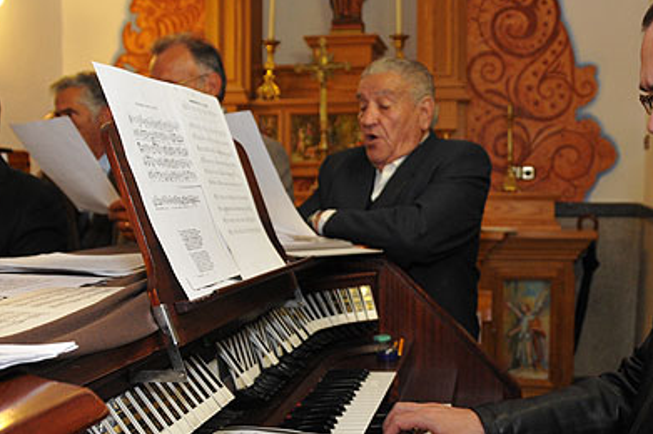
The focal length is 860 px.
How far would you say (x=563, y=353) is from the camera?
5.54 metres

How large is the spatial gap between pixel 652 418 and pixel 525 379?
4314 millimetres

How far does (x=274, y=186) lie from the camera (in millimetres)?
2529

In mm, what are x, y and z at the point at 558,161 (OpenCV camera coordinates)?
(1741, -420, 6365)

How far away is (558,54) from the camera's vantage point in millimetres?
6389

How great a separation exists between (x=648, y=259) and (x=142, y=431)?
4883 mm

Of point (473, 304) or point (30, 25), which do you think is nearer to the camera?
point (473, 304)

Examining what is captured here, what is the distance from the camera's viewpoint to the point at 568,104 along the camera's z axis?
251 inches

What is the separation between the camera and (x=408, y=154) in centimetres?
341

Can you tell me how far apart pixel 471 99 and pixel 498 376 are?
4385mm

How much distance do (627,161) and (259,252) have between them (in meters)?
5.08

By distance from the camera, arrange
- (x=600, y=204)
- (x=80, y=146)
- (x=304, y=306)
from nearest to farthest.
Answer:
(x=304, y=306) → (x=80, y=146) → (x=600, y=204)

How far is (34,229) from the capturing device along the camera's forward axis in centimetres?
341

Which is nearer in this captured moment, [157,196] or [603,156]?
[157,196]

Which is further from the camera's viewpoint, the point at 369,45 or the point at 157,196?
the point at 369,45

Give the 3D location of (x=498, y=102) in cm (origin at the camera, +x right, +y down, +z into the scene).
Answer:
(130, -87, 646)

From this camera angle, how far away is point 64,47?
24.2 ft

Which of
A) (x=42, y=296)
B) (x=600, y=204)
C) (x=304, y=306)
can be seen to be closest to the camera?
(x=42, y=296)

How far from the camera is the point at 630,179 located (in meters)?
6.22

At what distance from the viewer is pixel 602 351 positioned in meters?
6.27

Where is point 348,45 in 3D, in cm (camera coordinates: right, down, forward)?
(17, -129, 655)

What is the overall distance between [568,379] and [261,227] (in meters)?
4.13

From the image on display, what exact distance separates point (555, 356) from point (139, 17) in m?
4.31
